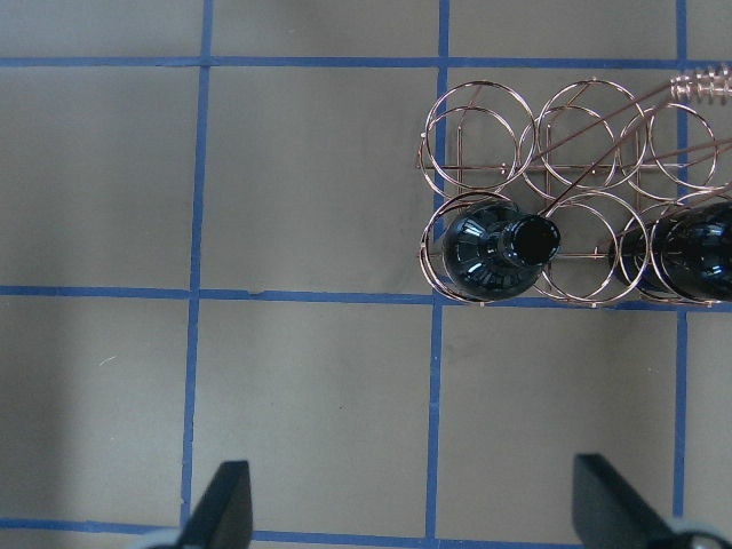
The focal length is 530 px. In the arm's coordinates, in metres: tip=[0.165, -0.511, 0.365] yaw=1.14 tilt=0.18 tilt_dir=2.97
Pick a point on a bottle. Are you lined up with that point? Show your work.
Bottle: pixel (499, 246)
Going straight down, the gripper lands at: (400, 363)
Offset right in the picture ≈ 0.055 m
Offset up in the picture ≈ 0.084 m
Picture right, in the arm's axes = (cos(yaw), sin(yaw)) = (cos(1.14), sin(1.14)) = (0.418, 0.909)
Picture up, in the arm's axes = (-sin(yaw), cos(yaw)) = (-0.909, 0.418)
Move = offset right × picture right + offset up × picture up = 0.055 × (0.418, 0.909) + 0.084 × (-0.909, 0.418) = (-0.053, 0.085) m
Goal = tip + move = (0.165, -0.511) + (-0.053, 0.085) = (0.112, -0.426) m
Length of the move = √((-0.053)² + 0.085²) = 0.100 m
Lined up (within 0.02 m)? 0.100 ≥ 0.02, so no
